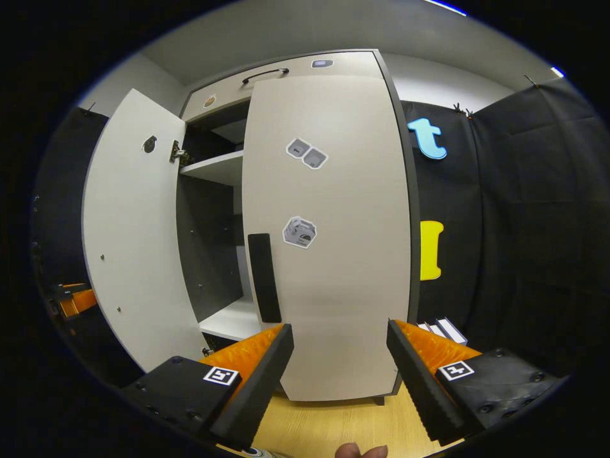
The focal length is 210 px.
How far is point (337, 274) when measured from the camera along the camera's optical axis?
0.27 m

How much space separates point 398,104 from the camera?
27.7 cm

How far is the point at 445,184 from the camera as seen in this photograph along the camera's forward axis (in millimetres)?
827

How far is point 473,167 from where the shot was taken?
0.79m

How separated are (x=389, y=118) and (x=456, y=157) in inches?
35.05

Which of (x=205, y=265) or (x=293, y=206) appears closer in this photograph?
(x=293, y=206)

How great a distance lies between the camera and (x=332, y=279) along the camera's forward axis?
27.3 cm

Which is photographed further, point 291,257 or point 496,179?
point 496,179

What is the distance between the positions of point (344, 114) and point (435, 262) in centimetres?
90.5

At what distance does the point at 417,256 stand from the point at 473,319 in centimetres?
104.6

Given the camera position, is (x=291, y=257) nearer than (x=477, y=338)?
Yes

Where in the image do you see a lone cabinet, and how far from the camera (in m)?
[326, 242], 0.272 m

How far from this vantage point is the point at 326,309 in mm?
275

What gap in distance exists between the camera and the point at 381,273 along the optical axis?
27.1 centimetres

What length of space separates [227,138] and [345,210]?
58.3 centimetres

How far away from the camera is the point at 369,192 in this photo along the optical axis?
26.9cm

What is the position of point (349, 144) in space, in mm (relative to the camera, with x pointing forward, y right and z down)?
(271, 62, -142)

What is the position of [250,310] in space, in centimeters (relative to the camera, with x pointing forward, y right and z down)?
(57.4, -17.8, 28.4)
